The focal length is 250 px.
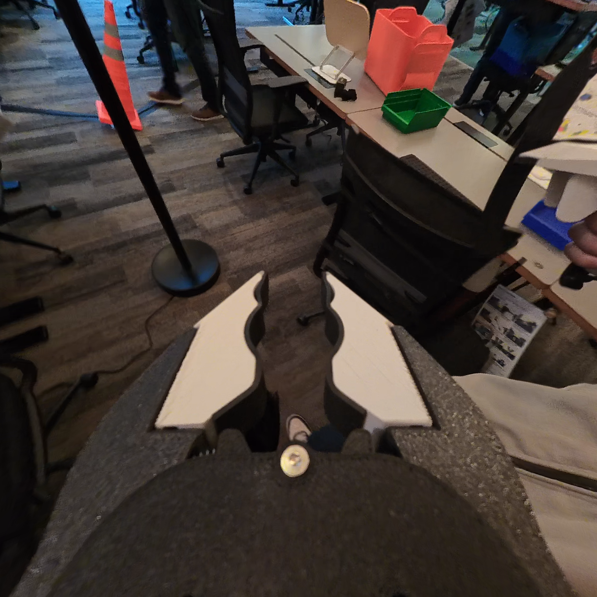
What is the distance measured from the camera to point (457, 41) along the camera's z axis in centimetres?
277.3

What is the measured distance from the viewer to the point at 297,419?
47.41 inches

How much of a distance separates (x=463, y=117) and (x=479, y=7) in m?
2.347

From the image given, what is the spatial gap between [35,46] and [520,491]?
481.6 cm

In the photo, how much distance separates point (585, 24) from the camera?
1957 millimetres

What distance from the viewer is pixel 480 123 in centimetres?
299.8

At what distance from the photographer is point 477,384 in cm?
32.1

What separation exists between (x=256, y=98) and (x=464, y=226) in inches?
74.01

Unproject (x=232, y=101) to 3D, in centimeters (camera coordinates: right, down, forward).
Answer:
(-43.5, -130.5, 165.6)

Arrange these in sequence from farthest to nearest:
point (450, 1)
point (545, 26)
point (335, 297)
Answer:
point (450, 1)
point (545, 26)
point (335, 297)

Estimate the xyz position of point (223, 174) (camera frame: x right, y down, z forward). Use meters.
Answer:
(-0.617, -1.015, 2.057)

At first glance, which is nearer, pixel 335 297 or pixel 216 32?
pixel 335 297

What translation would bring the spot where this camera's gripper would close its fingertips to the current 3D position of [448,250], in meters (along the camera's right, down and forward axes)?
(0.358, -0.099, 0.445)

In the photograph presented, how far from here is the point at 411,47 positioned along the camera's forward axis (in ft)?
4.212

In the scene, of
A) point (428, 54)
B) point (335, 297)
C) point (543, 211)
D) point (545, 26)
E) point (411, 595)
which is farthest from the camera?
point (545, 26)

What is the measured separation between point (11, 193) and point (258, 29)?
2083 millimetres

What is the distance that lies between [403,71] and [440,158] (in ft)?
1.864

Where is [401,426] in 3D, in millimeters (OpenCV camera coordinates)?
(26, 32, 62)

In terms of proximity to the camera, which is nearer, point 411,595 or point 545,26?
point 411,595

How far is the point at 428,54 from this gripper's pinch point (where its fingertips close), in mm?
1879

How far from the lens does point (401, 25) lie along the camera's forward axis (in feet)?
4.910

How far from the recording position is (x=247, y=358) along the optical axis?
3.13 inches

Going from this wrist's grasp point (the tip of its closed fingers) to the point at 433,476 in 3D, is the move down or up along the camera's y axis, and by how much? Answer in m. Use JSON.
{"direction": "down", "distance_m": 0.050}

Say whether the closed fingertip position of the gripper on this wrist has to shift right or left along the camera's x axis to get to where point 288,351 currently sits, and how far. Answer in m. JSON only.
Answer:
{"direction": "left", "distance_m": 0.055}

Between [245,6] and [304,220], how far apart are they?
498.2 cm

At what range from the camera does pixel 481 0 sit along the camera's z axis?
2.536 m

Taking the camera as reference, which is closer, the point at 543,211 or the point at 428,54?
the point at 543,211
